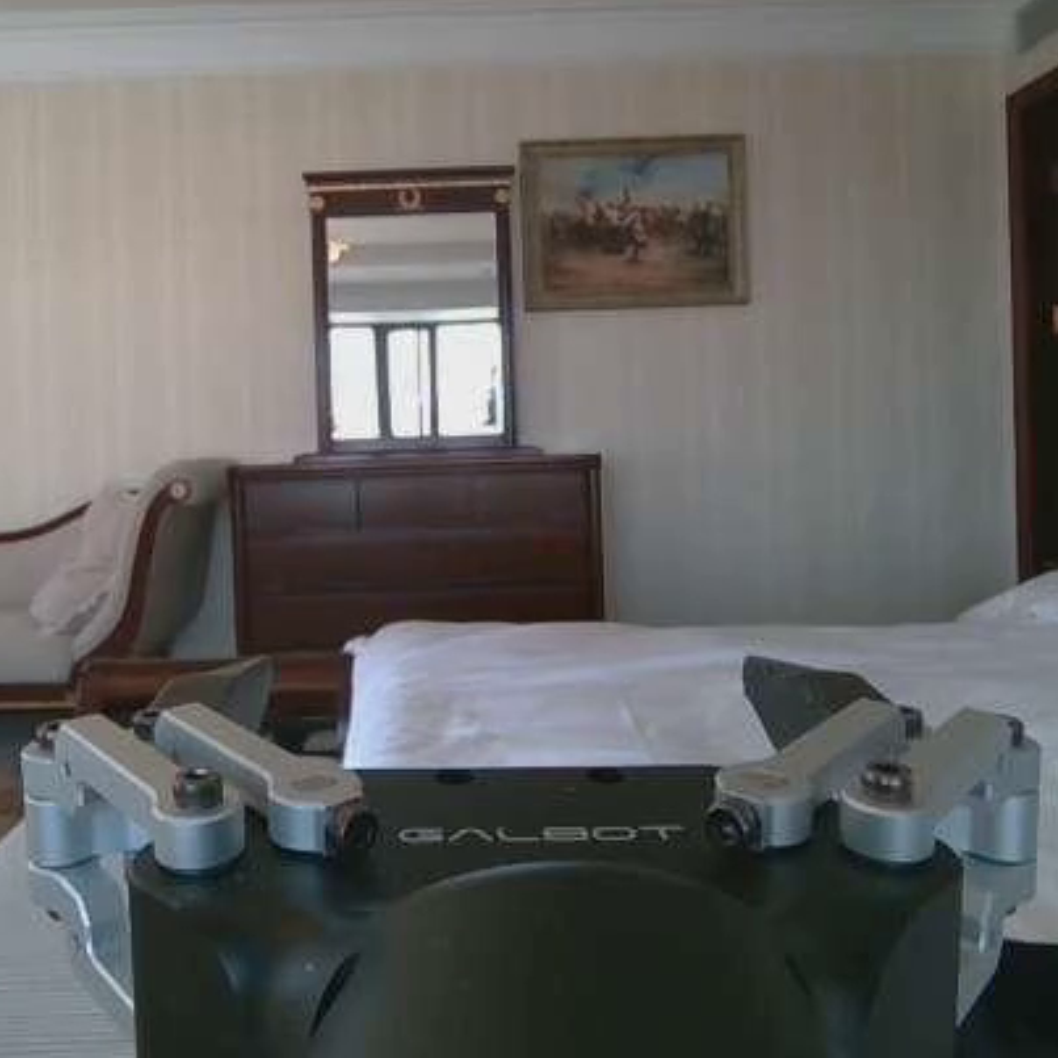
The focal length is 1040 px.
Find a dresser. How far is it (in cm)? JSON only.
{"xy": [353, 547], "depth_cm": 318.7}
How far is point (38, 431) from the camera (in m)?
3.669
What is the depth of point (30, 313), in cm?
366.7
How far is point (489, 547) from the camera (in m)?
3.189
